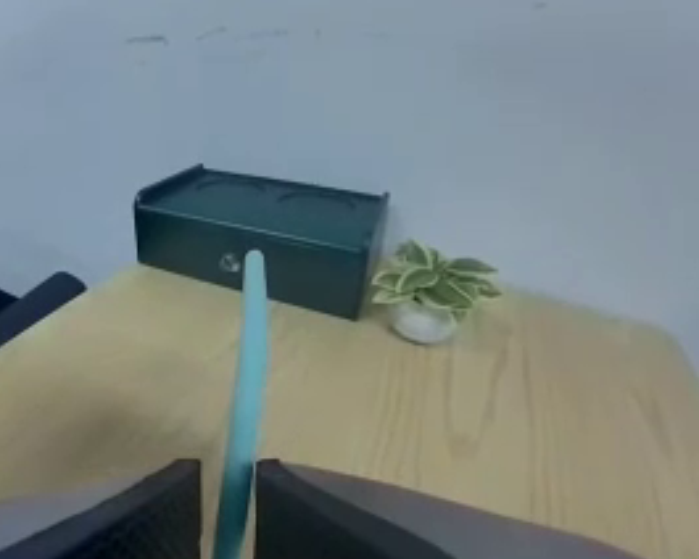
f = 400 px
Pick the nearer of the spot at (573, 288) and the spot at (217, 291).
Comparing the spot at (573, 288) and the spot at (217, 291), the smaller distance from the camera belongs to the spot at (217, 291).
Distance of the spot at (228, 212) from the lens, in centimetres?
Looking through the camera, the spot at (228, 212) is about 38.1 cm away.
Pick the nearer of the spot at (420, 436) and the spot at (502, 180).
Checking the spot at (420, 436) against the spot at (502, 180), the one with less depth is the spot at (420, 436).
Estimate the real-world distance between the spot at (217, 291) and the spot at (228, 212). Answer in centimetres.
Between the spot at (217, 291) and the spot at (228, 212), the distance is 8.1 cm.
